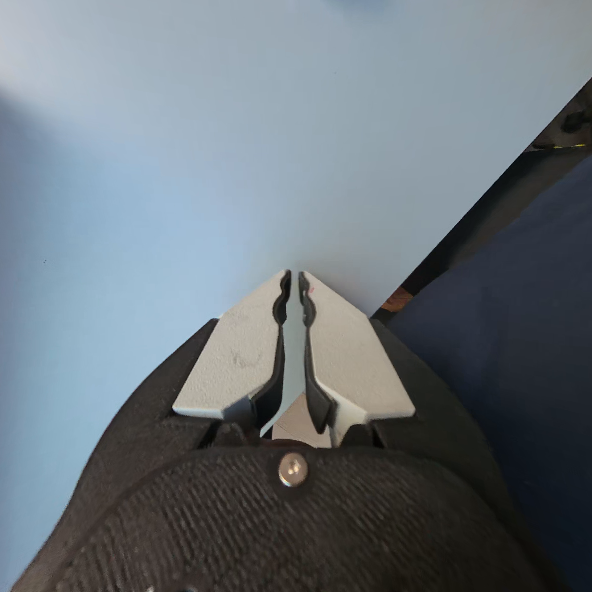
- the spot at pixel column 389, row 549 camera distance: 40 millimeters
- point-to-point distance the spot at pixel column 350, row 164–the spot at pixel column 42, row 228: 185 millimeters
- the spot at pixel column 65, row 64 camera distance: 130 millimeters
- depth to the spot at pixel column 242, row 199: 154 millimeters
- viewer distance to the spot at pixel column 42, row 228: 139 millimeters
- the spot at pixel column 350, row 164 distance to camera: 161 millimeters
